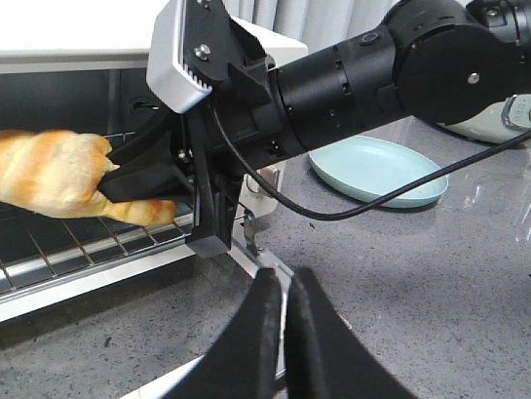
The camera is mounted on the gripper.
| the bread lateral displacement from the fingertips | Left 15.0 centimeters |
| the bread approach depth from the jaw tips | 19.3 centimeters |
